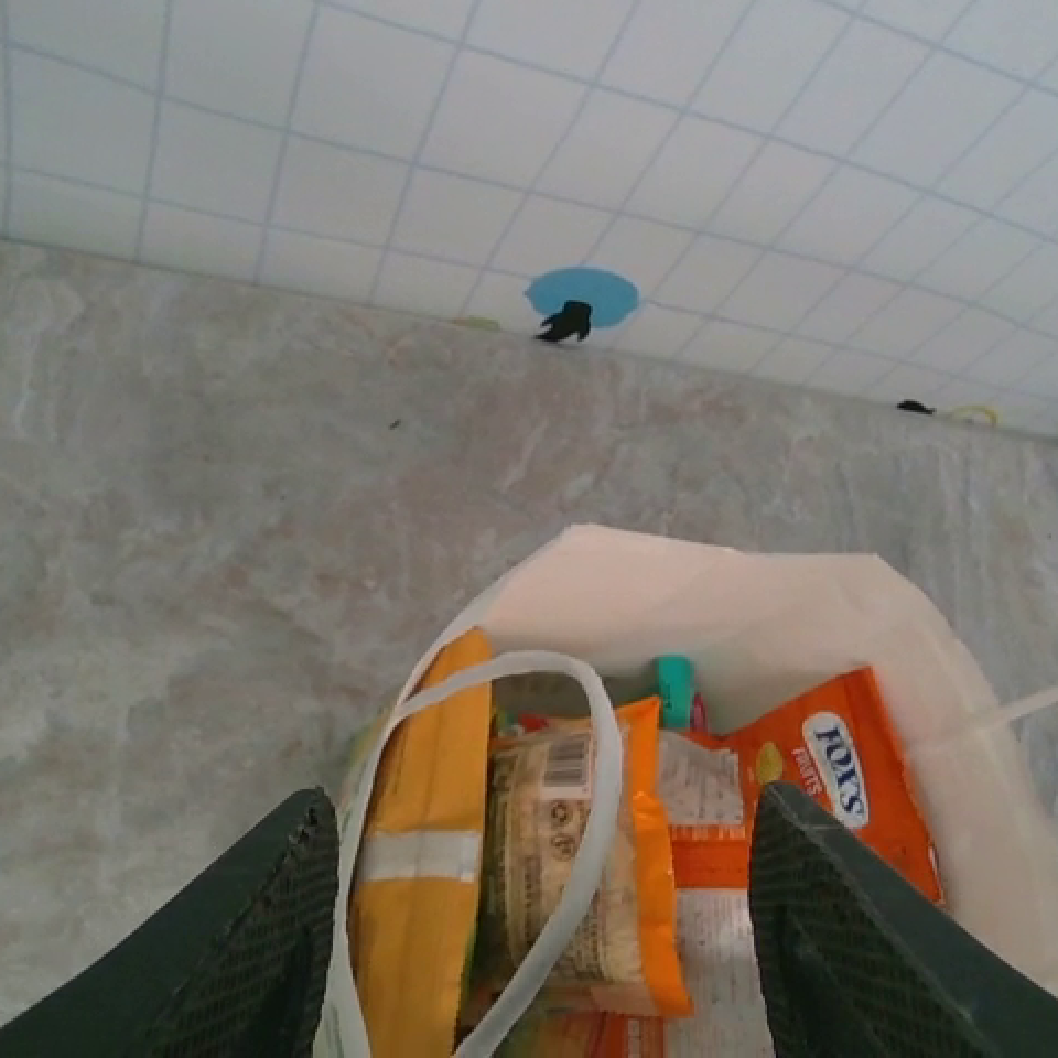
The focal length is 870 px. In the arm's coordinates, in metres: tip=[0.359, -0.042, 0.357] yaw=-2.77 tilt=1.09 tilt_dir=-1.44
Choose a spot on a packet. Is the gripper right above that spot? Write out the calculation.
Packet: at (616, 968)
Going straight down, the gripper lands at: (206, 1011)
Gap right in the image ≈ 0.097 m
Gap up in the image ≈ 0.003 m
Image right, in the arm's axes = (cos(yaw), sin(yaw)) = (cos(-2.77), sin(-2.77)) = (-0.932, -0.363)
Image up, in the arm's axes = (-sin(yaw), cos(yaw)) = (0.363, -0.932)
Move = gap right × image right + gap up × image up = 0.097 × (-0.932, -0.363) + 0.003 × (0.363, -0.932) = (-0.089, -0.038) m
Goal = tip + move = (0.359, -0.042) + (-0.089, -0.038) = (0.270, -0.080) m
Length of the move = √((-0.089)² + (-0.038)²) = 0.097 m
Lined up (within 0.02 m)? 0.097 ≥ 0.02, so no
